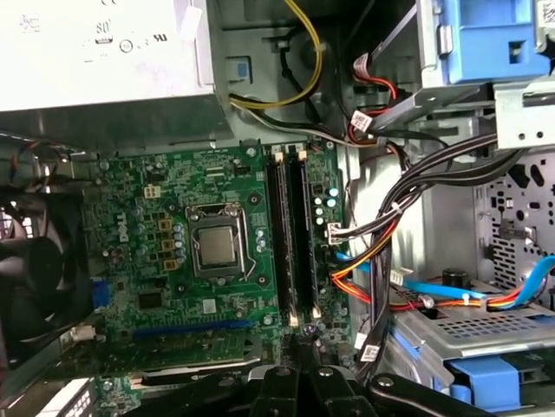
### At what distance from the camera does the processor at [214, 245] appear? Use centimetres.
about 31.1 cm

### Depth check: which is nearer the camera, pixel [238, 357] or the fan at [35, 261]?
the fan at [35, 261]

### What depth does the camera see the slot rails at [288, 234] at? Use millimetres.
about 310 mm

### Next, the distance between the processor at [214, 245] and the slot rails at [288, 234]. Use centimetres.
about 6.7 cm

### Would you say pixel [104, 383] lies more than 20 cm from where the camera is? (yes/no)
yes

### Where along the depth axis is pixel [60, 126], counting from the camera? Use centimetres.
about 20.6 cm

